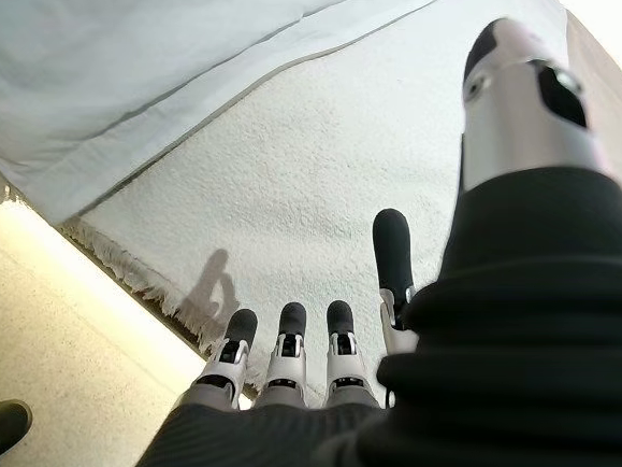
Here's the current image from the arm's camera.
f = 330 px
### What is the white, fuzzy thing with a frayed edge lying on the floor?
A rug

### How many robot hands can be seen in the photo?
There is one robot hand.

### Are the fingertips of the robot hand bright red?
No, they're black or dark grey.

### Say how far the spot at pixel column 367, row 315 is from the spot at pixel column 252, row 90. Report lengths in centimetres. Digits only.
28.6

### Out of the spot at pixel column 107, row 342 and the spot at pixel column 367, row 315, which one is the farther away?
spot at pixel column 107, row 342

